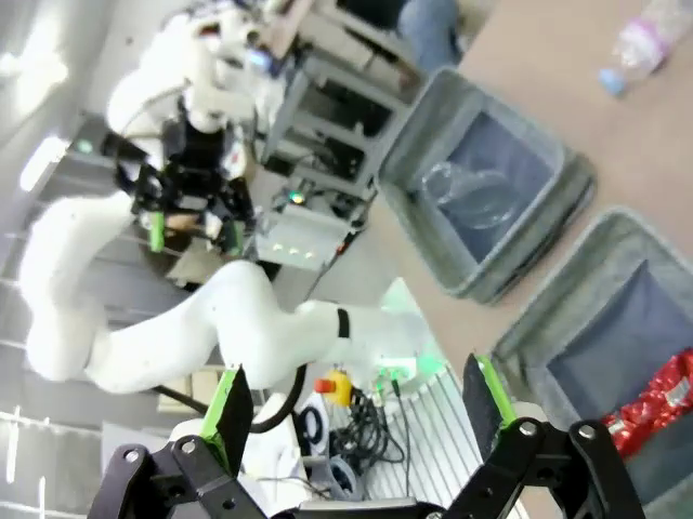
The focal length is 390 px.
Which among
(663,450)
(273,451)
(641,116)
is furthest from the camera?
(273,451)

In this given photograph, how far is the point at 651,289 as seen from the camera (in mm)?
307

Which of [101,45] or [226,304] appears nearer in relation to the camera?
[226,304]

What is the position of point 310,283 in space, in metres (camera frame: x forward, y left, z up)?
(2.841, 0.253, -0.110)

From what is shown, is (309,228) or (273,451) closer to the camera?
(273,451)

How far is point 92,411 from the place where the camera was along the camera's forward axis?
2.492m

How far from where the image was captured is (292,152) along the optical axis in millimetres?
2191

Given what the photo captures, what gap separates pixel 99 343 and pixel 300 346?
32.7cm

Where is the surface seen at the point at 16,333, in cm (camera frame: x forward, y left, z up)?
(239.1, 267.3, -53.0)

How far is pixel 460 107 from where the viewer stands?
574mm

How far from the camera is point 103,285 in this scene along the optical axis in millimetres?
3352

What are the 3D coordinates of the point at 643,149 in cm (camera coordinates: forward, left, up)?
(33.5, -32.9, 13.1)

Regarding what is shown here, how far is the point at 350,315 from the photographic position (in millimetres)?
713

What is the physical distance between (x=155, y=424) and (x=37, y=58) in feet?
10.586

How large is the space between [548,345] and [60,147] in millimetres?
5316

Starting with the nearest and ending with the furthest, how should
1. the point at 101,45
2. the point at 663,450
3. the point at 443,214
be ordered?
the point at 663,450, the point at 443,214, the point at 101,45

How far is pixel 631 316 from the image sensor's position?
1.057 feet

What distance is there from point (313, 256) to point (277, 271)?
2.893 ft

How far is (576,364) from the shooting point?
368 millimetres

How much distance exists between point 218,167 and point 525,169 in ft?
1.279

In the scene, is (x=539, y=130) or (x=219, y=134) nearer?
(x=539, y=130)

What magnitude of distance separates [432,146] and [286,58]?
5.006ft

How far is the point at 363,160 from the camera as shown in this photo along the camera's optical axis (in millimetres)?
2251
